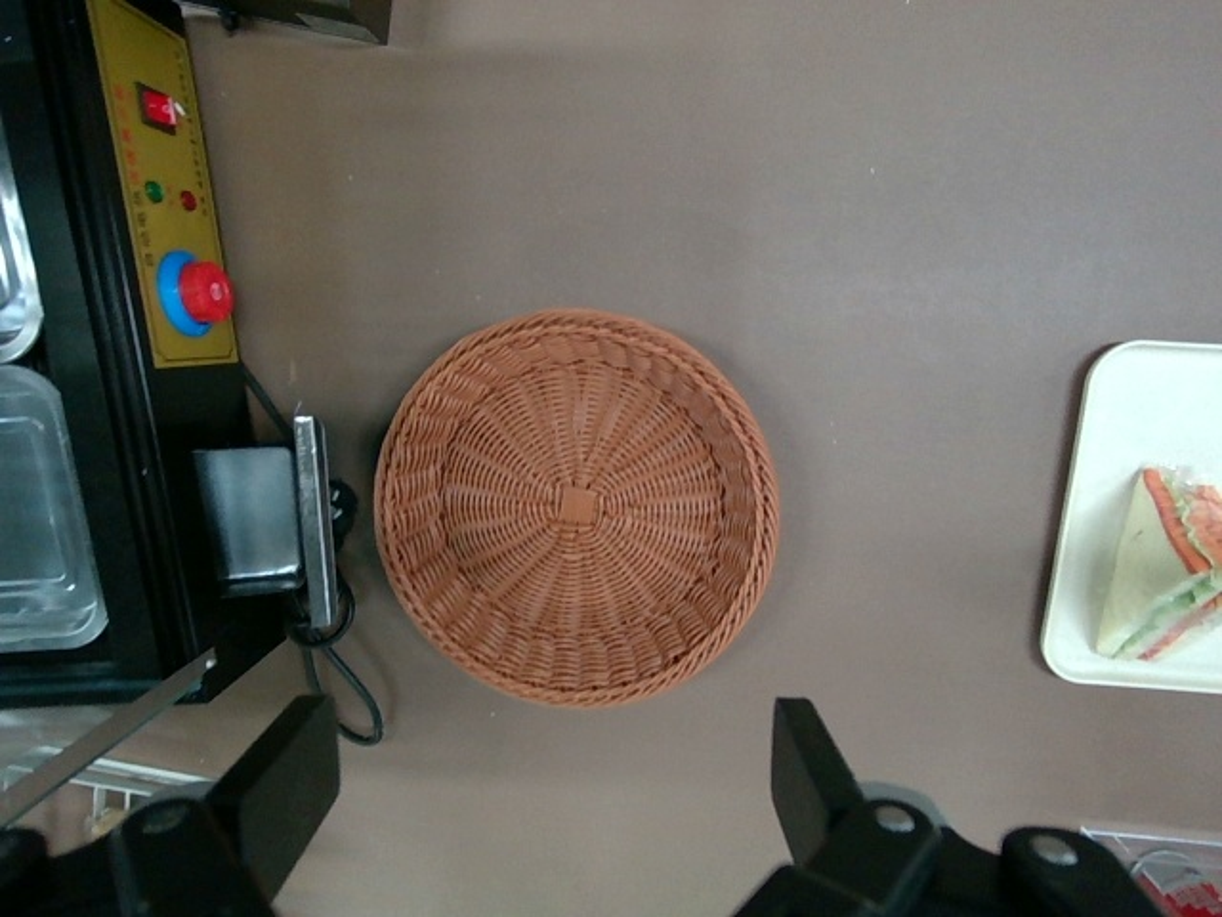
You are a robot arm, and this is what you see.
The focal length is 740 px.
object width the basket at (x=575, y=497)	29 centimeters
